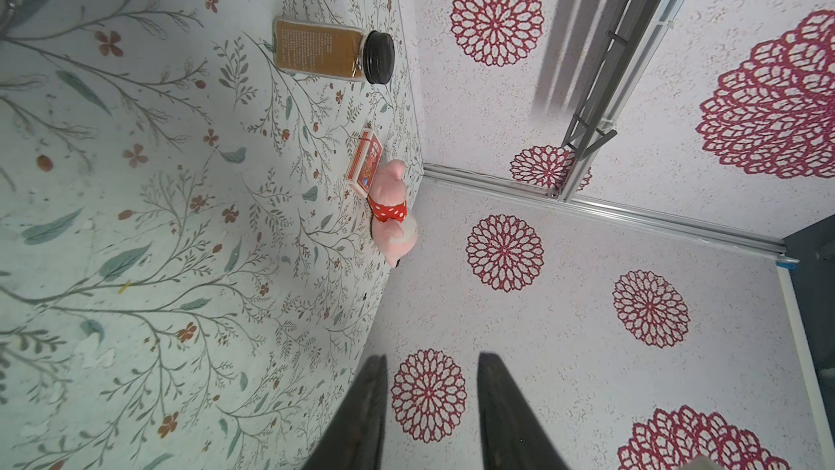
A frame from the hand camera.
Tell me the distance from the viewpoint to the spice jar.
=> 28.6 centimetres
Next: overall length of the spice jar.
=> 10.9 centimetres
